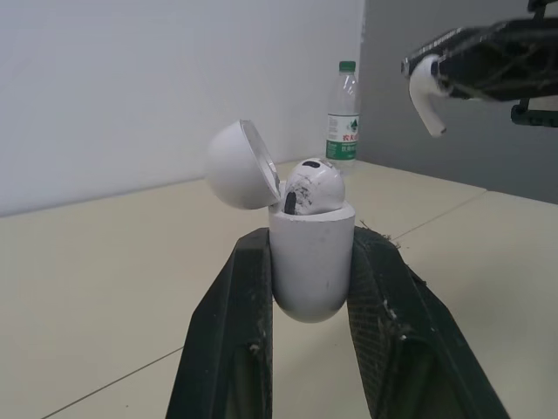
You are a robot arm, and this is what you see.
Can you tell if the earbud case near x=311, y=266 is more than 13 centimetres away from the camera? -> no
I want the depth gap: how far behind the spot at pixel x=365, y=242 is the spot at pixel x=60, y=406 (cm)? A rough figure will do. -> approx. 15 centimetres
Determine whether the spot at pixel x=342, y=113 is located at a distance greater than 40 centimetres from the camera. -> yes
